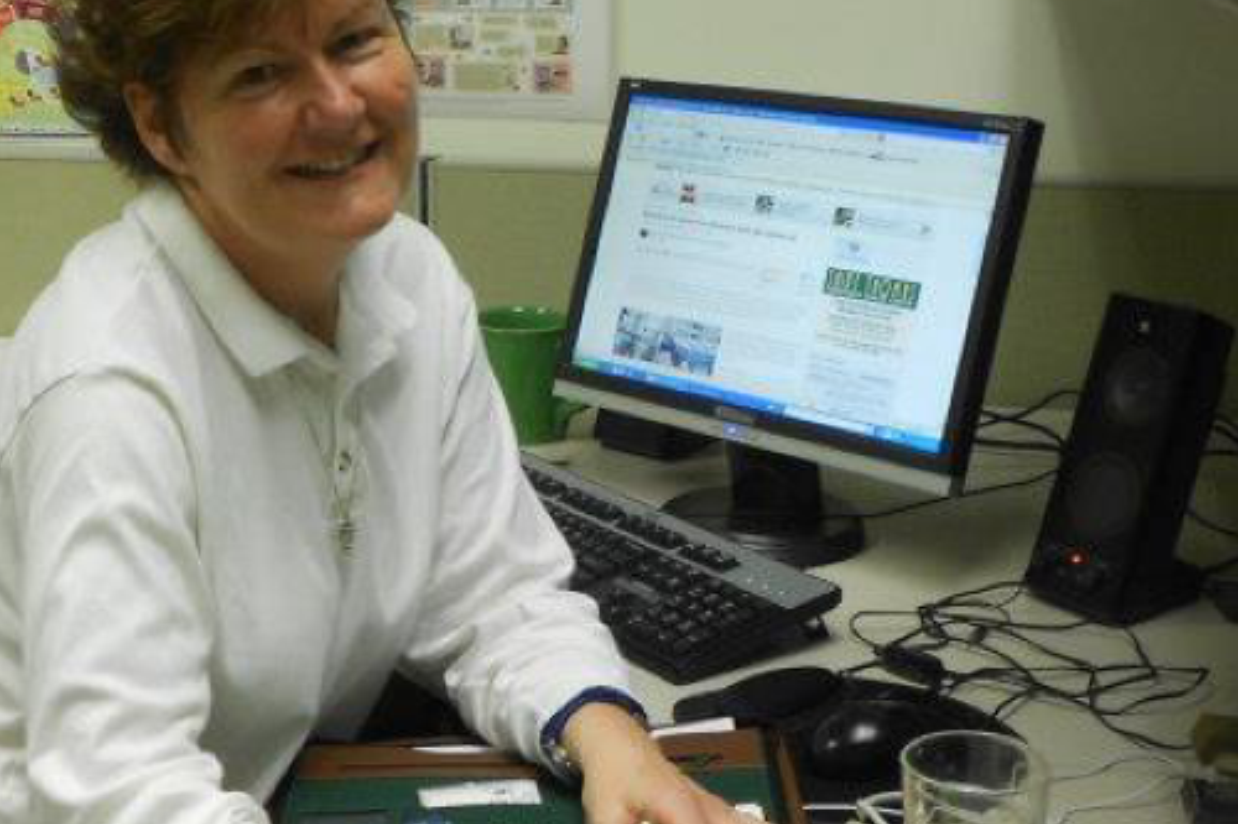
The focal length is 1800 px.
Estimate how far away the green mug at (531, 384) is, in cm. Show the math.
Edges: (520, 305), (532, 446)
Physical size: about 15.4 cm
Size in pixels = sqrt((532 - 520)^2 + (446 - 305)^2) = 142 px
Distance = focal length * physical size / size in pixels = 1800 * 15.4 / 142 = 195.2 cm
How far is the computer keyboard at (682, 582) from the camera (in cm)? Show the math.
Edges: (525, 464), (840, 601)
Physical size: about 28.4 cm
Size in pixels = sqrt((840 - 525)^2 + (601 - 464)^2) = 344 px
Distance = focal length * physical size / size in pixels = 1800 * 28.4 / 344 = 148.6 cm
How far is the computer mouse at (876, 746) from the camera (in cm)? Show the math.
Edges: (805, 732), (930, 732)
Physical size: about 8.6 cm
Size in pixels = 930 - 805 = 125 px
Distance = focal length * physical size / size in pixels = 1800 * 8.6 / 125 = 123.8 cm
